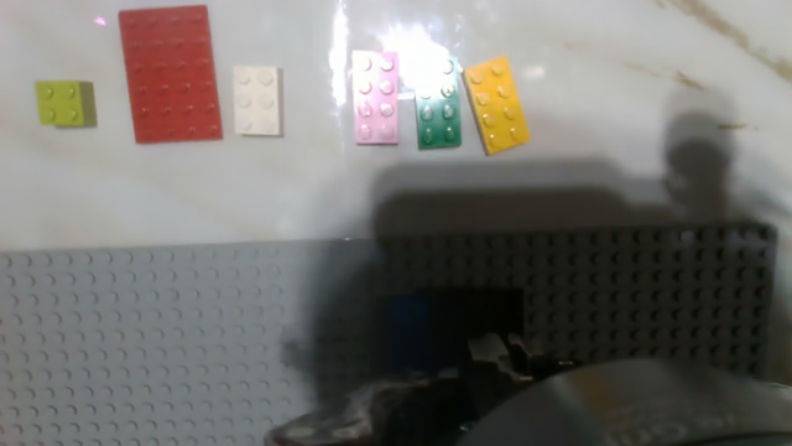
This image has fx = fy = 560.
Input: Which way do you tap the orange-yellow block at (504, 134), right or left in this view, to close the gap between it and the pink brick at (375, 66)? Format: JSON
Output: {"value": "left"}
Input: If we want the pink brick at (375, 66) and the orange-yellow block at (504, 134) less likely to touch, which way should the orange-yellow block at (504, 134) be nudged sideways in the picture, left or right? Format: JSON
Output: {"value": "right"}
